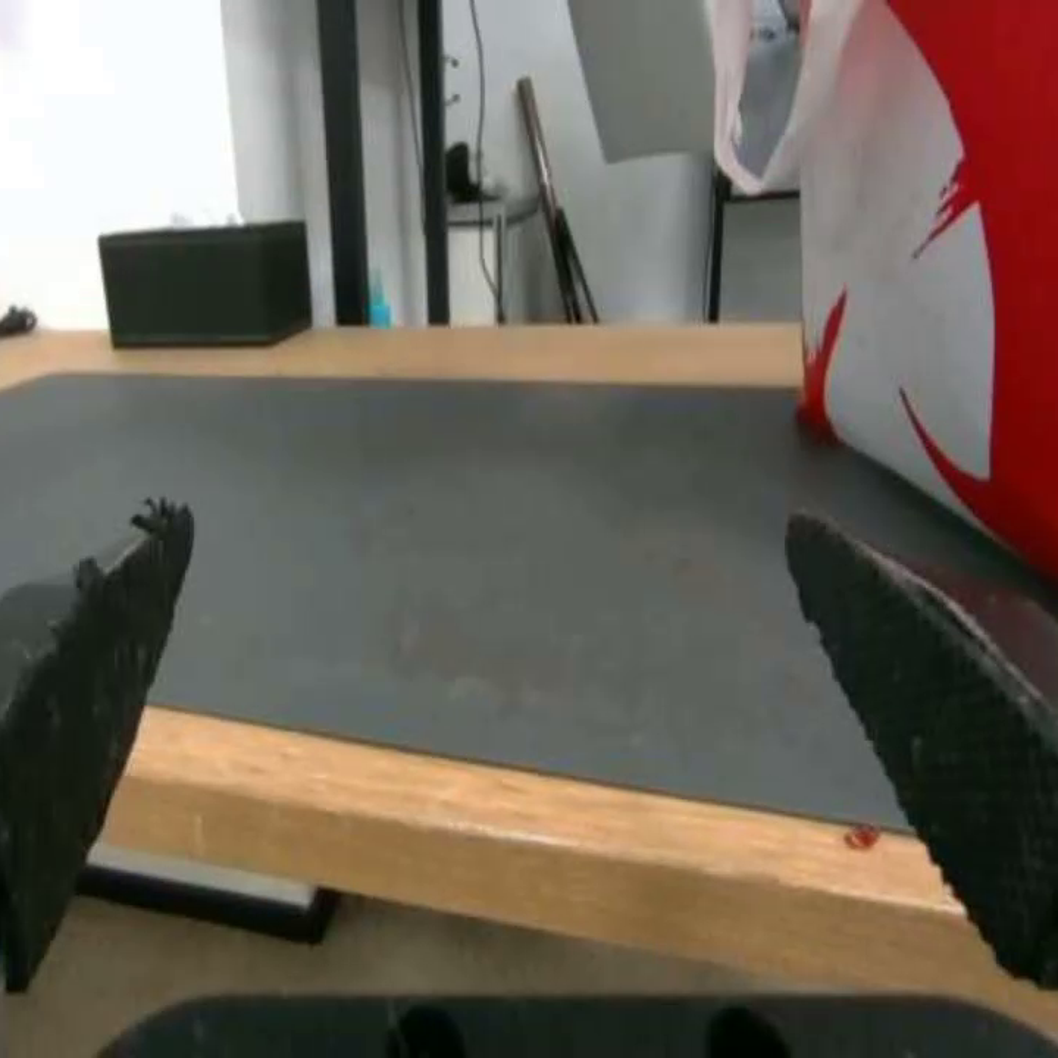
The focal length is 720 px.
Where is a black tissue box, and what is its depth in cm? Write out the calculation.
Pixel: (180, 284)
Edges: (104, 293), (309, 281)
Size in pixels = sqrt((309 - 104)**2 + (293 - 281)**2) = 205 px
Real size ~ 22.9 cm
Depth = focal length * real size / size in pixels = 720 * 22.9 / 205 = 80.4 cm
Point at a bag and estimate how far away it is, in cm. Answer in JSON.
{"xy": [958, 144], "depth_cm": 24.9}
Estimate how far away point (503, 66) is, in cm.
278.6
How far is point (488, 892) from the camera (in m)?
0.221
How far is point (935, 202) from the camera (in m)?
0.262
